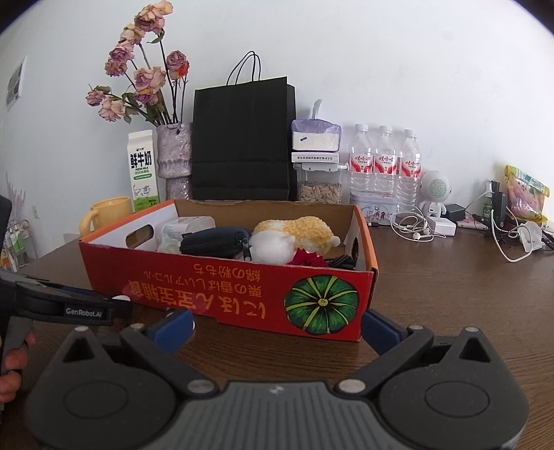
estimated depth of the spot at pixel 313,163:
50.9 centimetres
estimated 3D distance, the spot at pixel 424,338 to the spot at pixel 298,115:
64.8 centimetres
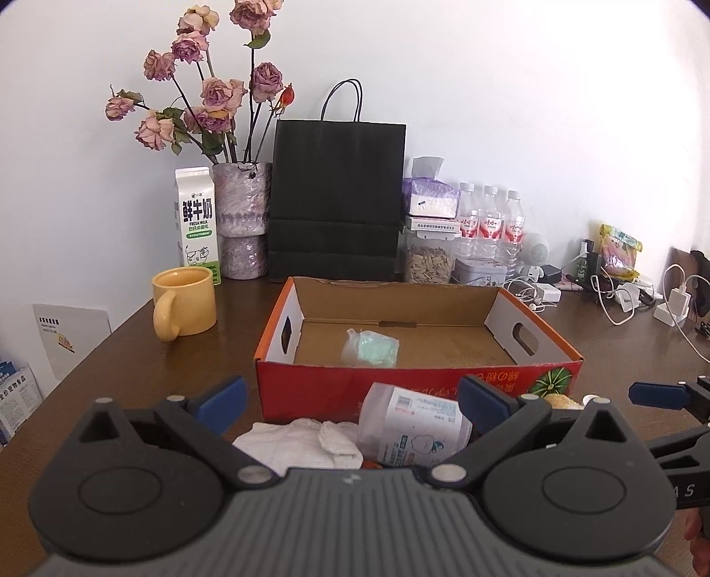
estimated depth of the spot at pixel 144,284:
76.7 centimetres
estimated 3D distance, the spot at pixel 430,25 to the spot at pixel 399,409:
79.8 centimetres
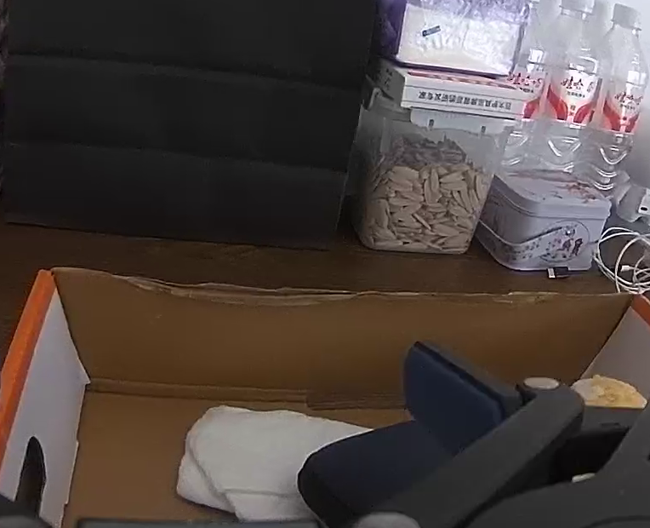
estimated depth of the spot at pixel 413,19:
39.5 centimetres
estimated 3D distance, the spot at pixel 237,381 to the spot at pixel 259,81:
21.2 centimetres
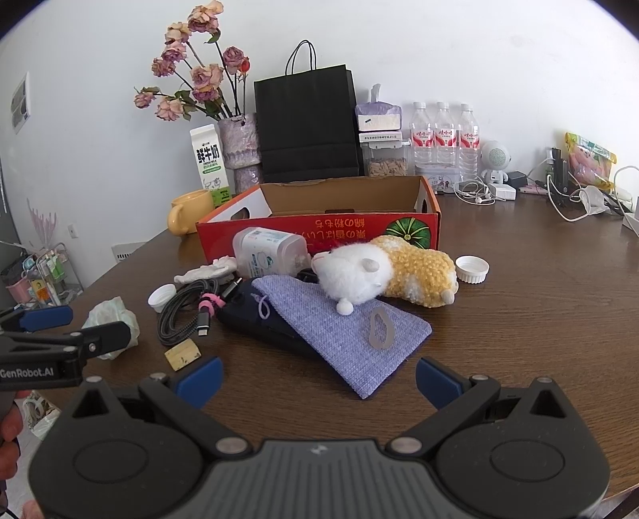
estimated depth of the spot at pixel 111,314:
25.0 centimetres
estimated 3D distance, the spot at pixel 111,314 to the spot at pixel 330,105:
62.8 centimetres
